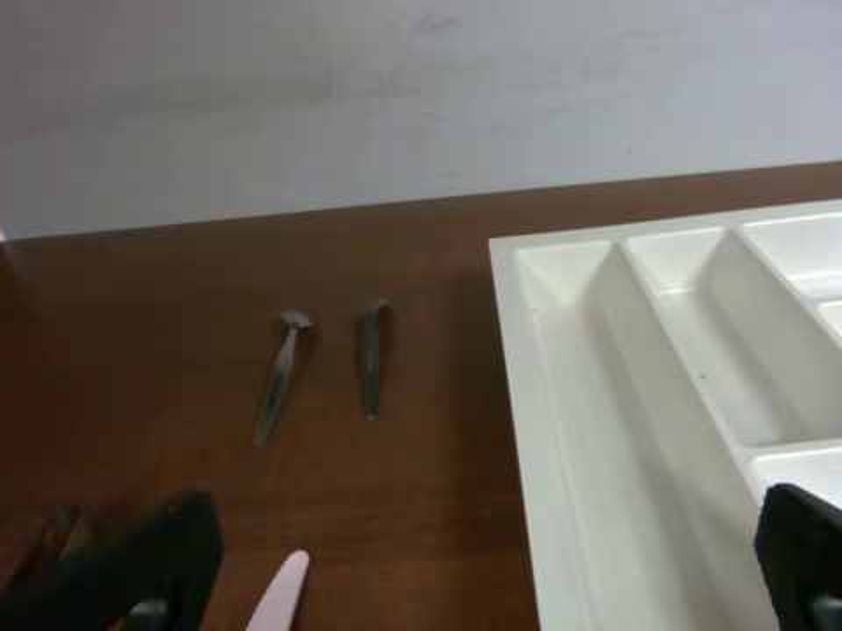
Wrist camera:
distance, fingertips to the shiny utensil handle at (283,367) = 335 mm
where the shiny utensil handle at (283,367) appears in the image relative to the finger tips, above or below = above
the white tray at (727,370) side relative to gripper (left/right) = right
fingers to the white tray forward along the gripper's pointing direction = 237 mm
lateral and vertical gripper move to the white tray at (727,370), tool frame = right 147 mm and down 116 mm
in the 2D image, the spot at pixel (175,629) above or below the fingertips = below
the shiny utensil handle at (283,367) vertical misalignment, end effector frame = down 134 mm
